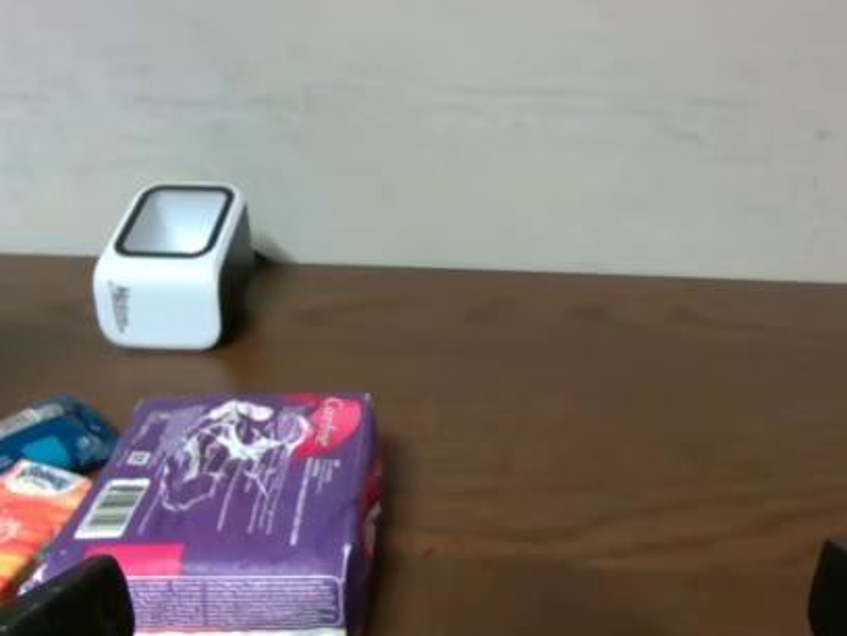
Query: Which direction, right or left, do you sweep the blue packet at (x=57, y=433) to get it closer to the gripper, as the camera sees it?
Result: right
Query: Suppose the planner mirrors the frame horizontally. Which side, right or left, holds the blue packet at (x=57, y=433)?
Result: right
